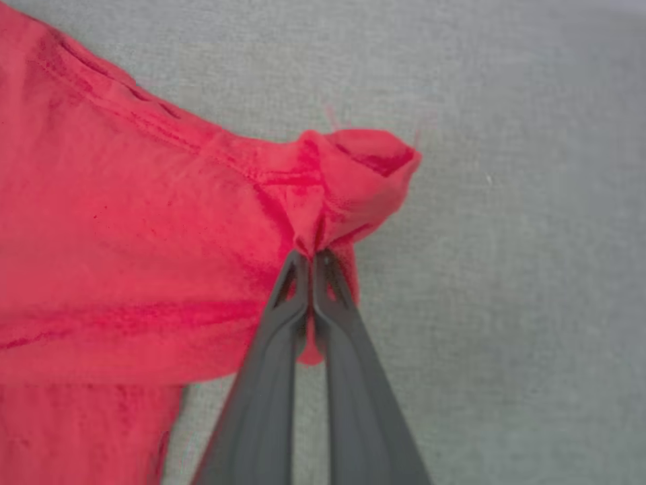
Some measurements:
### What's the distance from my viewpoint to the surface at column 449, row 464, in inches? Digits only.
6.5

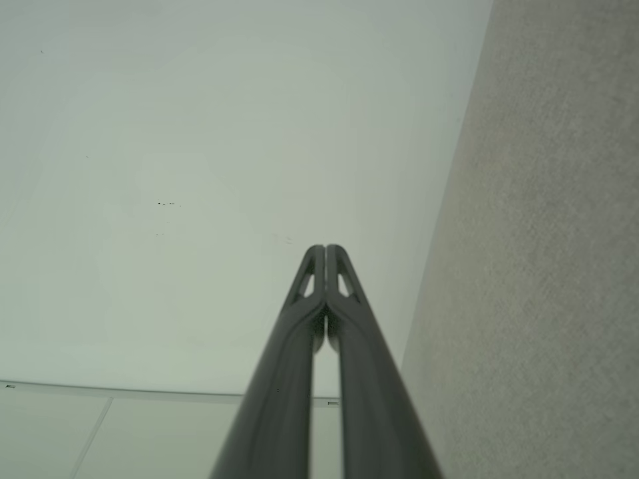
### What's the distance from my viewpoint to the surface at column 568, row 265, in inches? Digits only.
6.9

